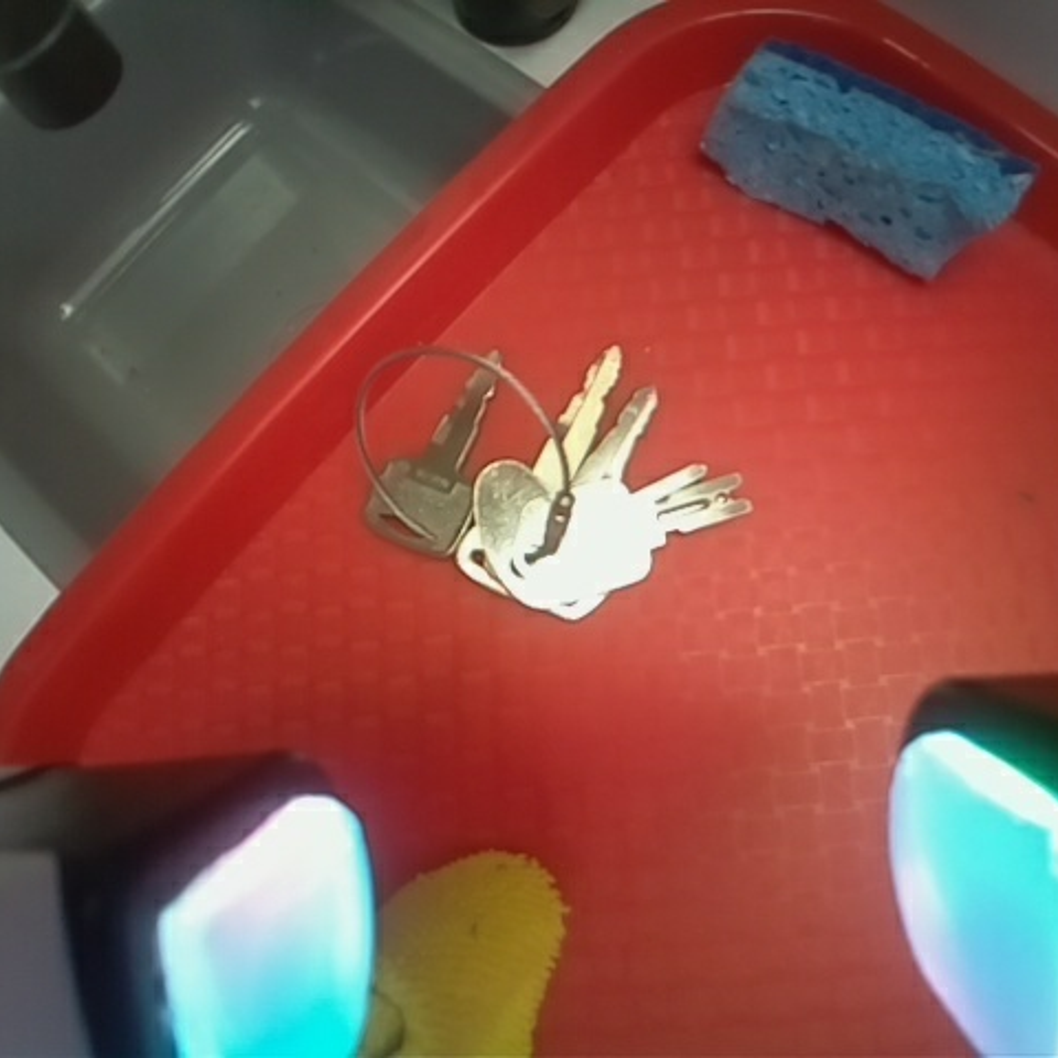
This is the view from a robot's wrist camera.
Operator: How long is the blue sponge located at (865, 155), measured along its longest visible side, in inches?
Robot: 2.5 in
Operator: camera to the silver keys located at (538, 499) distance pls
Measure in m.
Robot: 0.153 m
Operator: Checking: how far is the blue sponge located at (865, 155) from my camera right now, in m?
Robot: 0.148 m
